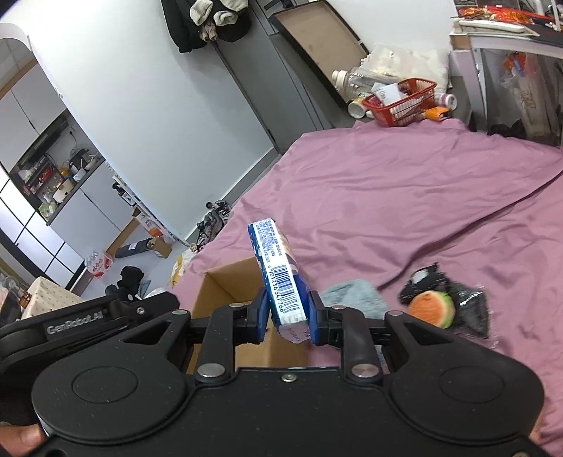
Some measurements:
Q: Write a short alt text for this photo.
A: A black gripper holds a blue and white packet above an open cardboard box, beside a pink sheet with various items on it.
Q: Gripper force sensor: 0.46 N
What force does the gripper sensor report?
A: 0.46 N
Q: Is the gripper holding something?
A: Yes, it is holding a blue and white packet.
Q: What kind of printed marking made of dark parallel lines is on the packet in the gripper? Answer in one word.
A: Barcode
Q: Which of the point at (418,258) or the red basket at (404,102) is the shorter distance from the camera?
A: the point at (418,258)
